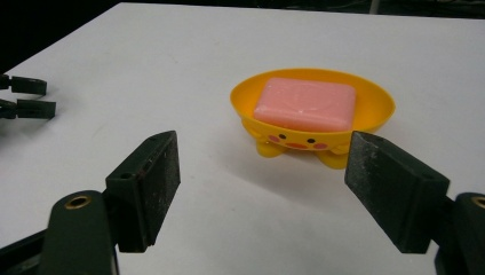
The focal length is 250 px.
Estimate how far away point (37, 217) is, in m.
0.242
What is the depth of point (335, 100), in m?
0.193
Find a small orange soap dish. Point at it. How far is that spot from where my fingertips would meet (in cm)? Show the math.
Where the fingertips would meet: pixel (261, 151), depth: about 11.2 cm
Small orange soap dish: pixel (295, 138), depth: about 18.2 cm
Forward = object depth - fingertip depth = 18.2 - 11.2 = 7.0 cm
Right of the fingertips: about 3.0 cm
Down from the fingertips: about -0.6 cm
Total distance = sqrt(forward^2 + right^2 + down^2) = sqrt(7.0^2 + 3.0^2 + (-0.6)^2) = 7.6 cm
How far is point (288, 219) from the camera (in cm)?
19.6
